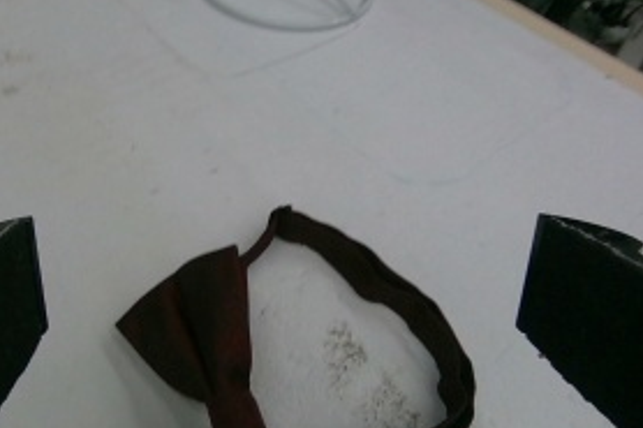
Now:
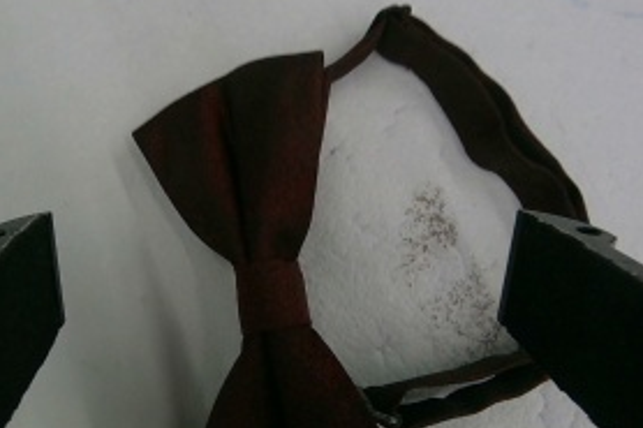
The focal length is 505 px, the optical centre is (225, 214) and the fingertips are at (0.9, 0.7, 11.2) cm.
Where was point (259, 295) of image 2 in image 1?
[226, 416]
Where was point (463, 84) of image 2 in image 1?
[341, 248]
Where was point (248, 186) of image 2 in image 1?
[205, 345]
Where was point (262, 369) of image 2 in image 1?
out of view
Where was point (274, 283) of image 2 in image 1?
[234, 405]
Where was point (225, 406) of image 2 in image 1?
out of view
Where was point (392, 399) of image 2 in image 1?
out of view
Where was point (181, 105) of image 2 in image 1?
[148, 298]
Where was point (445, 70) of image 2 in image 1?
[327, 241]
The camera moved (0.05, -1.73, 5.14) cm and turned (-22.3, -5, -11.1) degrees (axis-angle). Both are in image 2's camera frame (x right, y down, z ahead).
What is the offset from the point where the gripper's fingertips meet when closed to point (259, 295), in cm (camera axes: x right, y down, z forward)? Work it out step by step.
In image 1: (226, 416)
Lens distortion: small
With the camera's turn undone = (226, 416) rotated by (22.3, 5, 11.1) degrees = (251, 212)
Parallax in y = 212 - 295 = -83 px
Pixels from centre = 212 - 214 = -2 px
Depth = (focal length * move down - pixels from centre * move ahead) / parallax = (505 * (-1.73) - (-2) * 5.14) / (-83) = (-873.65 - (-10.28)) / (-83) = -863.37 / (-83) = 10.4 cm
Right of the camera = (x - centre x) * depth / focal length = (259 - 225) * 10.4 / 505 = 0.7 cm
Down from the camera = (y - centre y) * depth / focal length = (295 - 214) * 10.4 / 505 = 1.7 cm
From the fingertips = (right, down, depth) - fingertips = (0.7, 1.7, 10.4) - (0.9, 0.7, 11.2) = (-0.2, 1.0, -0.8) cm
Would closing now pinch that exact spot? yes
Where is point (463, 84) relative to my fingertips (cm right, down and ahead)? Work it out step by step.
In image 1: (341, 248)
Lens distortion: small
With the camera's turn undone = (341, 248) rotated by (22.3, 5, 11.1) degrees = (405, 74)
Parallax in x = 405 - 463 = -58 px
Pixels from centre = 405 - 225 = 180 px
Depth = (focal length * move right - pixels from centre * move ahead) / parallax = (505 * 0.05 - 180 * 5.14) / (-58) = (25.25 - 925.2) / (-58) = -899.95 / (-58) = 15.5 cm
Right of the camera = (x - centre x) * depth / focal length = (463 - 225) * 15.5 / 505 = 7.3 cm
Down from the camera = (y - centre y) * depth / focal length = (84 - 214) * 15.5 / 505 = -4.0 cm
From the fingertips = (right, down, depth) - fingertips = (7.3, -4.0, 15.5) - (0.9, 0.7, 11.2) = (6.4, -4.7, 4.3) cm
Would closing now pinch that exact spot? no
